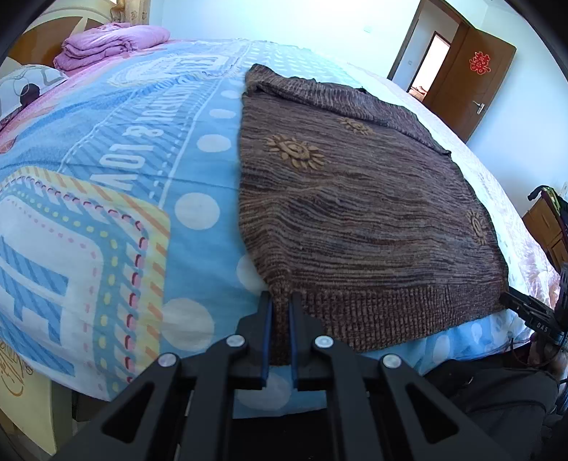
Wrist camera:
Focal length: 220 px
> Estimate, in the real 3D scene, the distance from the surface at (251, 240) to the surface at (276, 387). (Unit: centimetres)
8.7 cm
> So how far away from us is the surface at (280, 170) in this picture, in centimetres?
16.9 cm
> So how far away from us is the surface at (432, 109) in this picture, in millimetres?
2072 mm
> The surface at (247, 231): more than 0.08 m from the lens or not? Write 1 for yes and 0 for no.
1
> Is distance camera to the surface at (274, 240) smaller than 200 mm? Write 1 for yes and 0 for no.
1
